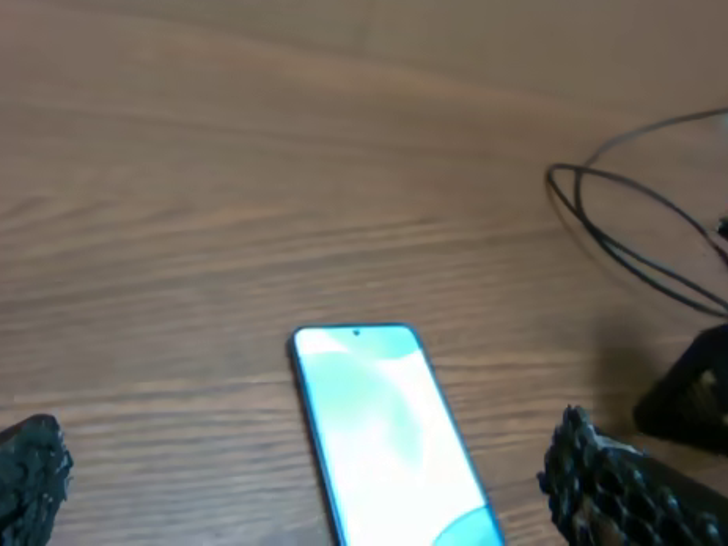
Fingertips to the phone at pixel [401, 483]: how far in inches? Return JSON.
=> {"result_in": 6.0}
